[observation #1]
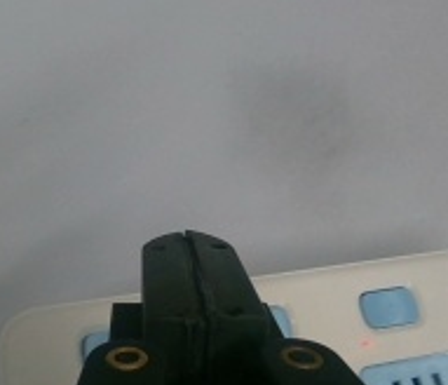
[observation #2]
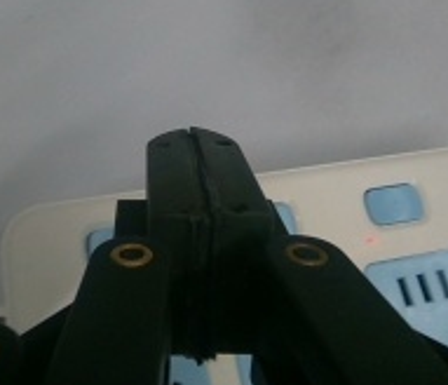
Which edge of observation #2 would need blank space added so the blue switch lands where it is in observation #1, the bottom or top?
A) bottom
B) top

B

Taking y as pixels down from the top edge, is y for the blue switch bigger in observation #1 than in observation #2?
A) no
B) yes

B

